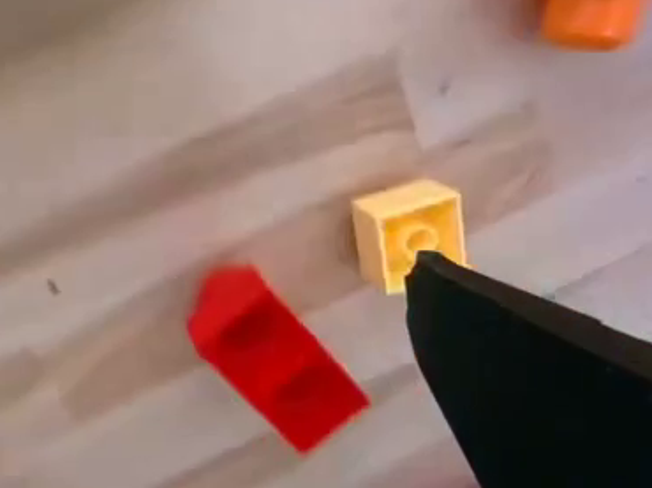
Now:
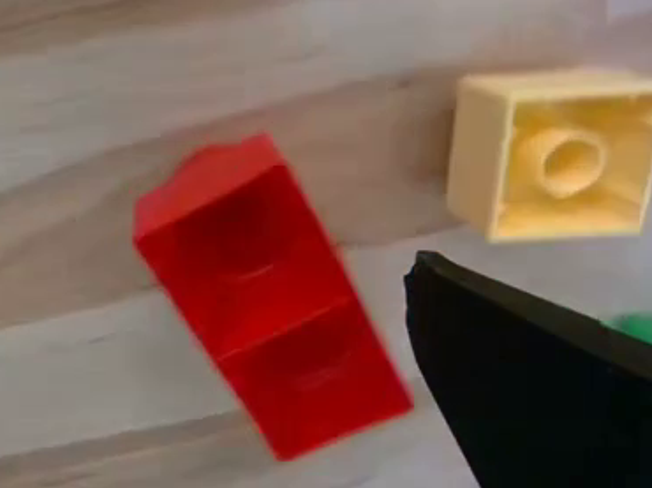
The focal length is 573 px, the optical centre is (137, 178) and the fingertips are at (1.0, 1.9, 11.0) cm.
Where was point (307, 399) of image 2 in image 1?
[306, 412]
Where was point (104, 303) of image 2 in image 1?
[169, 381]
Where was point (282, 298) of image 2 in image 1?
[279, 356]
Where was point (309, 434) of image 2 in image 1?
[314, 432]
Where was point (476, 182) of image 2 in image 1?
[373, 260]
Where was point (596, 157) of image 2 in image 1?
[432, 235]
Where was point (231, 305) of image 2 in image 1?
[252, 366]
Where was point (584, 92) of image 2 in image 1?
[415, 205]
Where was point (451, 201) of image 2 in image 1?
[363, 272]
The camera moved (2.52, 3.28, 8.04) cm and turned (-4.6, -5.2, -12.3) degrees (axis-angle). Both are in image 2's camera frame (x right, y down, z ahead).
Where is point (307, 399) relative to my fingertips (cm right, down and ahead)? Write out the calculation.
Same point in image 1: (306, 412)
Lens distortion: small
With the camera's turn undone = (306, 412) rotated by (4.6, 5.2, 12.3) degrees = (308, 401)
Shift in y = 401 − 399 = 2 px, too small to triangulate
Estimated depth ≈ 12.0 cm
Right of the camera = (x − centre x) × depth ÷ focal length = (307 − 137) × 12.0 ÷ 573 = 3.6 cm
Down from the camera = (y − centre y) × depth ÷ focal length = (399 − 178) × 12.0 ÷ 573 = 4.6 cm
From the fingertips = (right, down, depth) − fingertips = (3.6, 4.6, 12.0) − (1.0, 1.9, 11.0) = (2.6, 2.7, 1.0) cm
Would closing now pinch that exact spot? no
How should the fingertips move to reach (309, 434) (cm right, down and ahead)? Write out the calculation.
Same point in image 1: (314, 432)
Lens distortion: small, but the shift is too small to rely on once the turn is undone
Estimated depth ≈ 12.0 cm
Right of the camera = (x − centre x) × depth ÷ focal length = (309 − 137) × 12.0 ÷ 573 = 3.6 cm
Down from the camera = (y − centre y) × depth ÷ focal length = (434 − 178) × 12.0 ÷ 573 = 5.4 cm
From the fingertips = (right, down, depth) − fingertips = (3.6, 5.4, 12.0) − (1.0, 1.9, 11.0) = (2.6, 3.5, 1.0) cm
Would closing now pinch that exact spot? no
